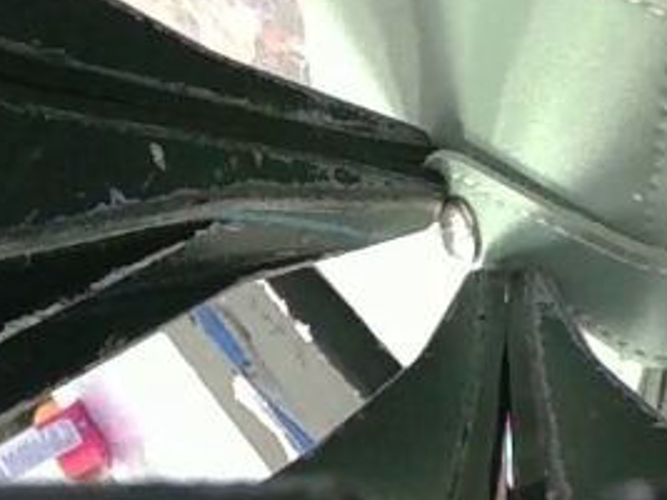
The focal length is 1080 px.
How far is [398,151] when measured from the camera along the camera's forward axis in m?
0.145

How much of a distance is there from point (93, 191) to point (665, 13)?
60 mm

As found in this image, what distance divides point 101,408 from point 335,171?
0.595 m

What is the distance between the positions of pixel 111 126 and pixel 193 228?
0.075 feet

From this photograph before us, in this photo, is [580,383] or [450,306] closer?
[580,383]

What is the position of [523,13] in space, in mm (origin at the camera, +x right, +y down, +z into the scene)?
(22, -27, 123)

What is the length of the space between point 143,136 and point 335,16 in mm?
49

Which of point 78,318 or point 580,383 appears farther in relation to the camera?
point 78,318

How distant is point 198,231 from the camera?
0.132 metres

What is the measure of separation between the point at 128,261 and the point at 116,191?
0.069 ft

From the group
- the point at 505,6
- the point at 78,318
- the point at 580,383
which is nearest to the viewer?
the point at 580,383

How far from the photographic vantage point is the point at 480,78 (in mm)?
135

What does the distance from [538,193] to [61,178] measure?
0.061 metres

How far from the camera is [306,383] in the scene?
32.1 cm

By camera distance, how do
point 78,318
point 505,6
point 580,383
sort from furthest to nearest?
1. point 78,318
2. point 505,6
3. point 580,383

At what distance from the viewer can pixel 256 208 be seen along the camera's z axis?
4.98 inches

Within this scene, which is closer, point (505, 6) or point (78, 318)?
point (505, 6)

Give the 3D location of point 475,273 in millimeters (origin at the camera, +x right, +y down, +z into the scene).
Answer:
(19, 3, 142)

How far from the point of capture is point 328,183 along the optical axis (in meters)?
0.133

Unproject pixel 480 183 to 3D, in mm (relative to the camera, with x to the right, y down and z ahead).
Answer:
(20, -9, 143)

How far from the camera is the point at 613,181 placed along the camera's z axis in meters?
0.126

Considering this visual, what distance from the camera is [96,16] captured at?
4.53 inches

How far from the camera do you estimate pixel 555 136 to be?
0.129m
